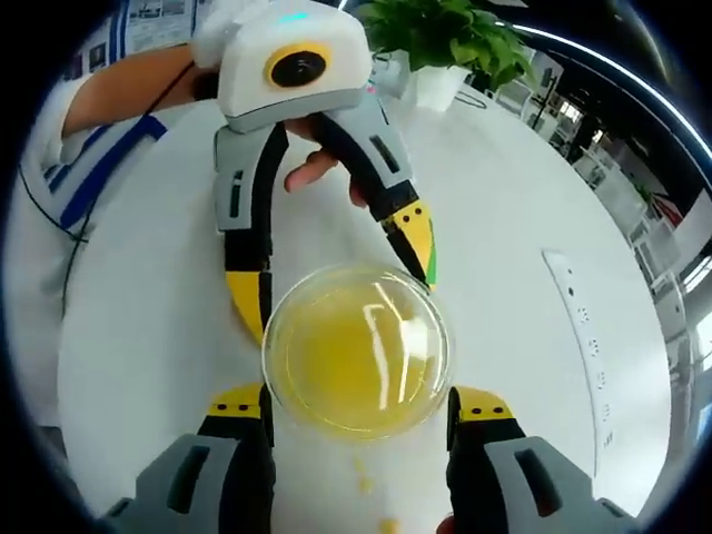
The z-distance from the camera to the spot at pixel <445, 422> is 0.124 metres.
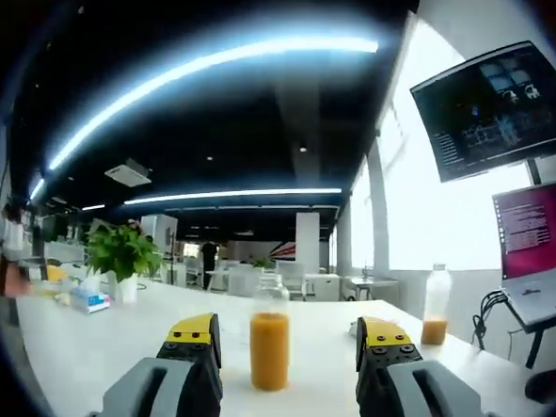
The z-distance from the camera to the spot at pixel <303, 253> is 4.660 metres.
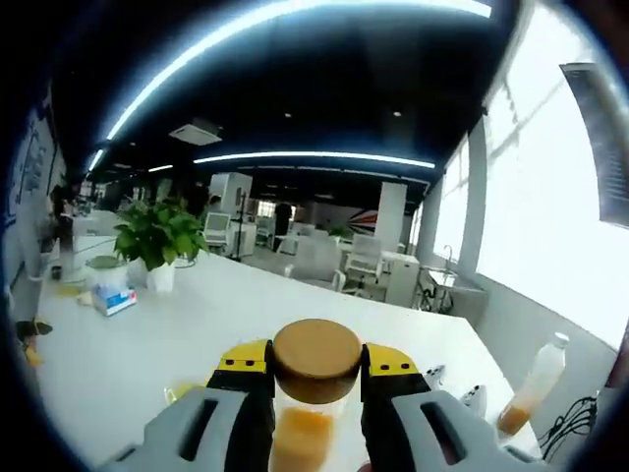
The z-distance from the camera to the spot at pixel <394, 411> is 0.048 metres.
